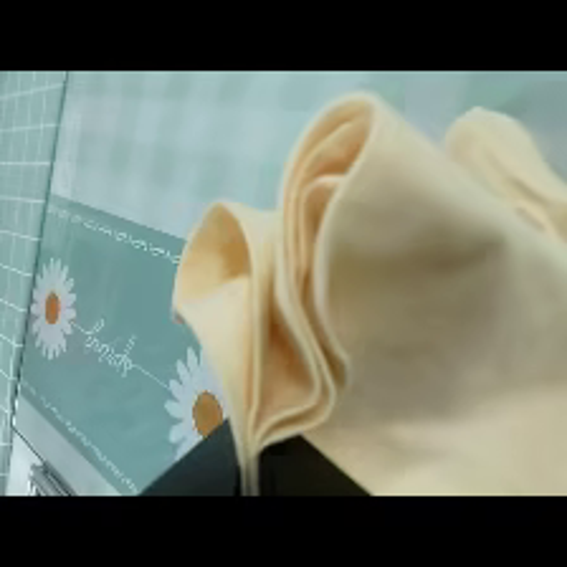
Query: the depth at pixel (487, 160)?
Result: 31.0 centimeters from the camera.
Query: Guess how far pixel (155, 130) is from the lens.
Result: I'd say 56.8 centimeters.
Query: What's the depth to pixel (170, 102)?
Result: 55.1 centimeters from the camera.
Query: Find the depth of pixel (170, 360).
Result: Pixel (170, 360) sits about 54.9 centimeters away.
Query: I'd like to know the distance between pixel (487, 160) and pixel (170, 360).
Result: roughly 33.6 centimeters
